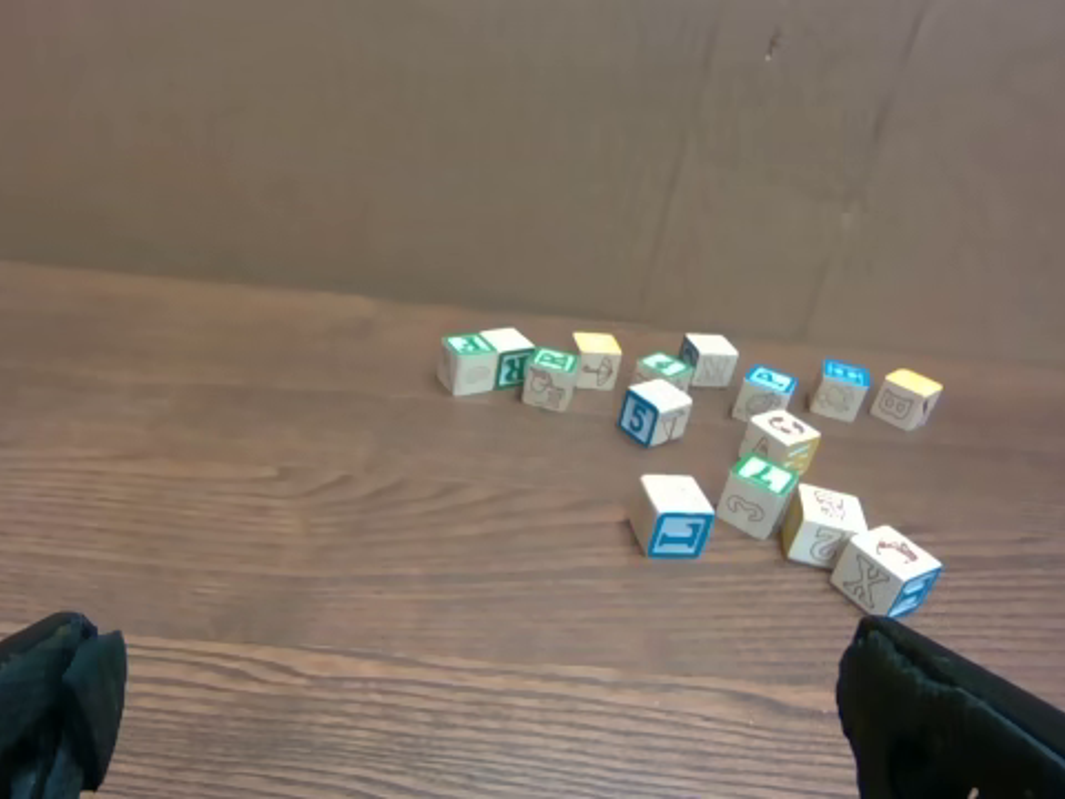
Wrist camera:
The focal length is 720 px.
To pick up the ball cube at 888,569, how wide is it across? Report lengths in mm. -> 43 millimetres or so.
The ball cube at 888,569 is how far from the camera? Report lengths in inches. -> Its depth is about 13.1 inches.
